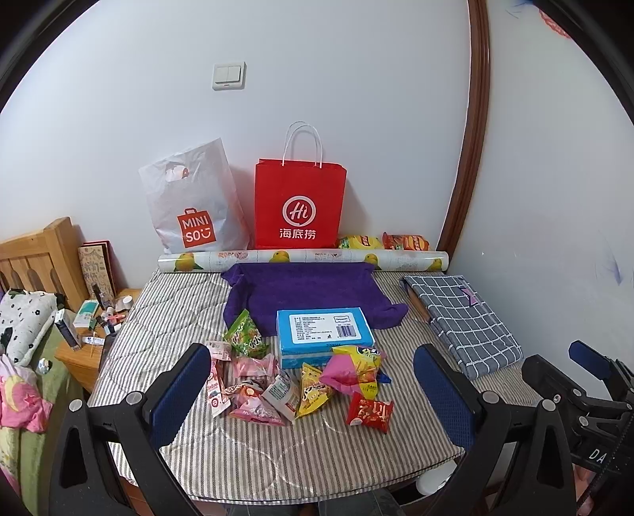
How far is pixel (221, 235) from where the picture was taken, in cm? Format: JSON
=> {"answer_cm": 57.8}
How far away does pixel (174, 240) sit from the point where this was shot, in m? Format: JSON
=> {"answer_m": 0.559}
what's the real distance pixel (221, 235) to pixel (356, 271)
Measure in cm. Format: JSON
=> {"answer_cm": 36.1}
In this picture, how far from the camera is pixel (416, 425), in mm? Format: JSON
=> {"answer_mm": 305}
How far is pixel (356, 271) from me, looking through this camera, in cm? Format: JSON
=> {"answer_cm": 63.2}
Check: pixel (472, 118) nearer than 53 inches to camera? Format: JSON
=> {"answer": true}
